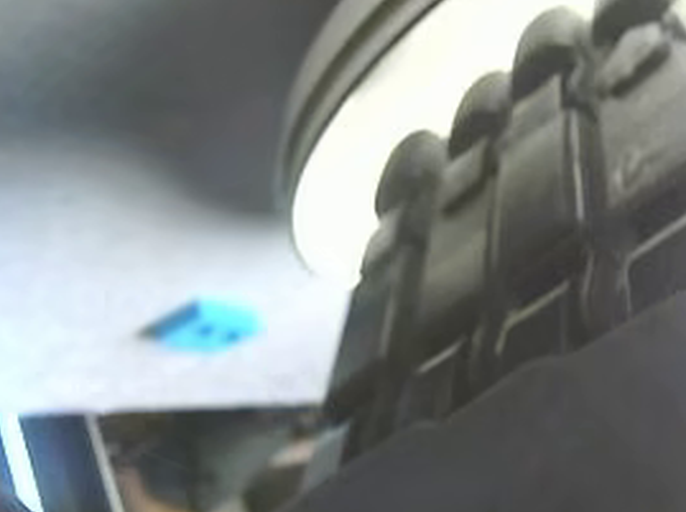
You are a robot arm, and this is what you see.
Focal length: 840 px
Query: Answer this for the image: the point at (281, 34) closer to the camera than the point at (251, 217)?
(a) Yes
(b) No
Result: a
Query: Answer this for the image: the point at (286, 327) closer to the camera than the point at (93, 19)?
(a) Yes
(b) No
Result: b
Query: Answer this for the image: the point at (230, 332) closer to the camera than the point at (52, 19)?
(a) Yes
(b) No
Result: b
